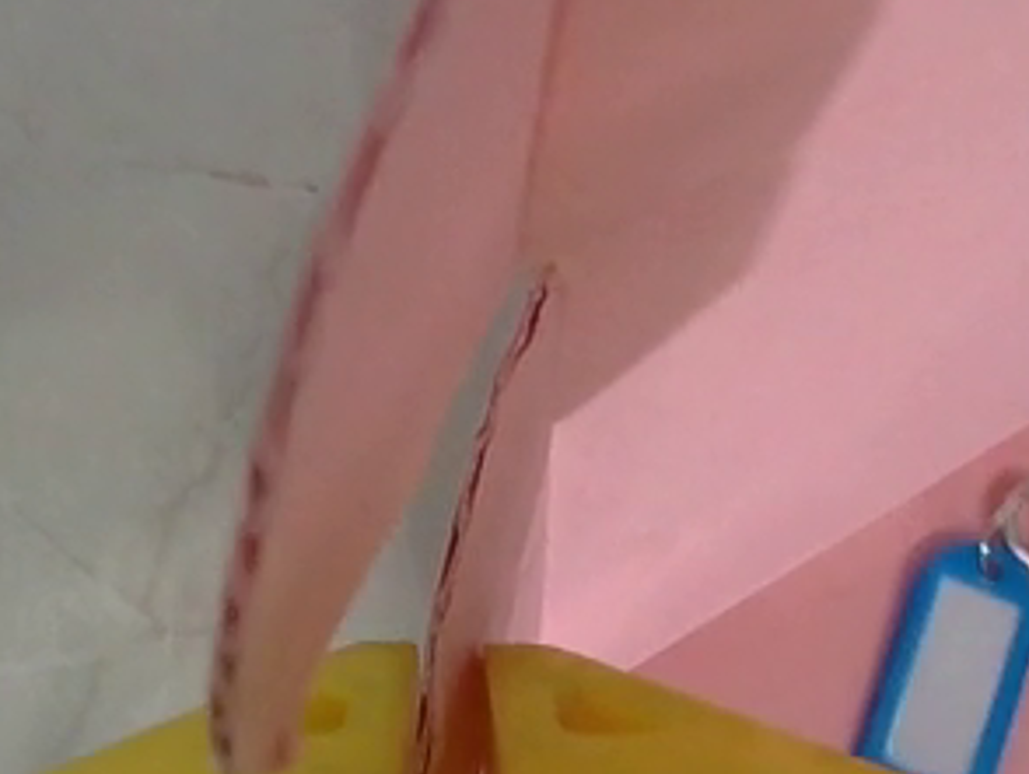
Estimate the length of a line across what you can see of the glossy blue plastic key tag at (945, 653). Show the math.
Actual span ≈ 2.3 cm
Edges: (893, 635), (1022, 679)
Apparent span = √((1022 - 893)² + (679 - 635)²) = 136 px
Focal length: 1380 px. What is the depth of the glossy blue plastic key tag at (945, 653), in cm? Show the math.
Distance = focal length × actual span / apparent span = 1380 × 2.3 / 136 = 23.3 cm
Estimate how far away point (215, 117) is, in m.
0.218
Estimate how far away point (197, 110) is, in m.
0.217
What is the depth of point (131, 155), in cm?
21.4
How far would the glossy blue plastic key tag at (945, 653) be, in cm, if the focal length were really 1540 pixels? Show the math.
Distance = focal length × actual span / apparent span = 1540 × 2.3 / 136 = 26.0 cm
